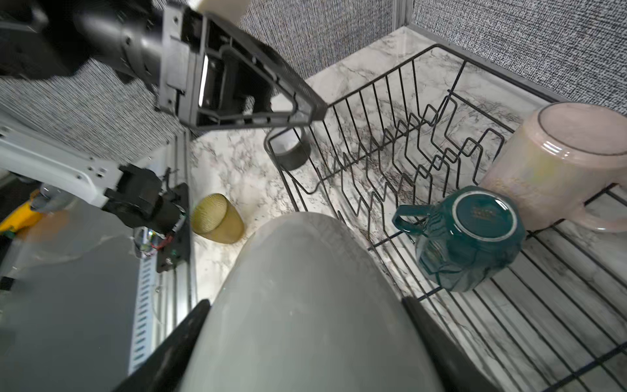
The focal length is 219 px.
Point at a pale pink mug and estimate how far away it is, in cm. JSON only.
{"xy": [549, 163], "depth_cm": 21.1}
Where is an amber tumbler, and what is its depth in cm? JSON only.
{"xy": [217, 218], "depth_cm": 39.1}
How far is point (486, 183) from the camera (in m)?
0.288
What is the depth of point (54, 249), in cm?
59.6
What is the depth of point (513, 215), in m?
0.191
